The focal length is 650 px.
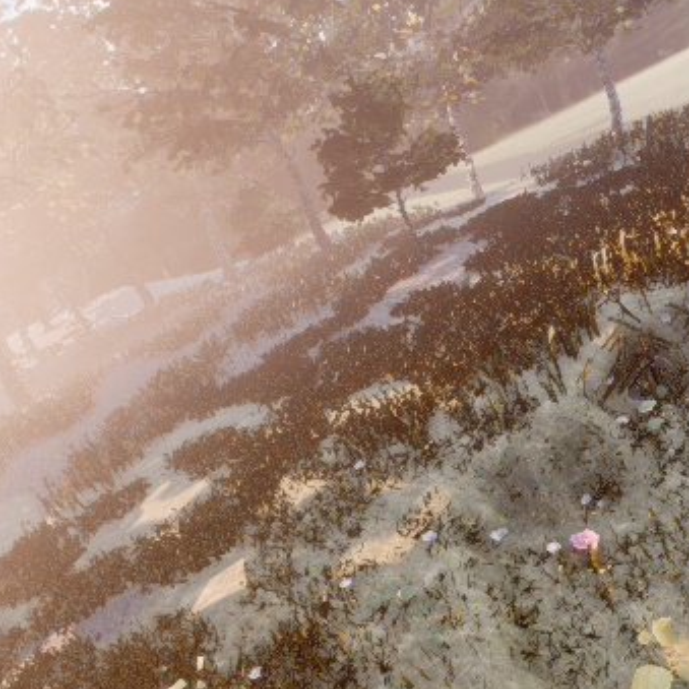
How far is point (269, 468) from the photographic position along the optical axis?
16.9 metres

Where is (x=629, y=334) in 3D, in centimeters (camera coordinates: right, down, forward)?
(670, -21, 1520)

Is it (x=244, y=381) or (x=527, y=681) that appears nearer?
(x=527, y=681)

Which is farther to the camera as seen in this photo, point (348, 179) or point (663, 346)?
point (348, 179)

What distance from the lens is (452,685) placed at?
799cm

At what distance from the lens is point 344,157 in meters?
31.6

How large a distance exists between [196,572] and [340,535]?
3824mm

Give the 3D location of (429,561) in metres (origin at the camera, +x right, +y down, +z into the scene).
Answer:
(1.40, 3.58, 10.48)

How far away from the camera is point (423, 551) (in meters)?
10.8

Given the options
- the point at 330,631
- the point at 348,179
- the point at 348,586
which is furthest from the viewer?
the point at 348,179

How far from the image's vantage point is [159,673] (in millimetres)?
11406

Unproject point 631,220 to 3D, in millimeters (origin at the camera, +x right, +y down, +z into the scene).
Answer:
(9311, -3980, 21126)

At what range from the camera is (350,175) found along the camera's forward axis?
30591 mm

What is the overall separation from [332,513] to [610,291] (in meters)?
9.41

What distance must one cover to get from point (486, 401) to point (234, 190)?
53469 mm

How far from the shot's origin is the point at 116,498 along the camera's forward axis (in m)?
21.4

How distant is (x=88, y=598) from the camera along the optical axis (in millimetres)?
15351

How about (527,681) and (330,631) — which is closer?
(527,681)

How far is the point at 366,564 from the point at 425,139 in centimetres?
2635

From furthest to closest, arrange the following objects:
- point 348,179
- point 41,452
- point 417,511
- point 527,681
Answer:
point 41,452 > point 348,179 > point 417,511 > point 527,681

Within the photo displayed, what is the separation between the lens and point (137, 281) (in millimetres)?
75259

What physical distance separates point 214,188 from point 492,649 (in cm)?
6289

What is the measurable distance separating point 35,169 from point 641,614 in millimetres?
54337
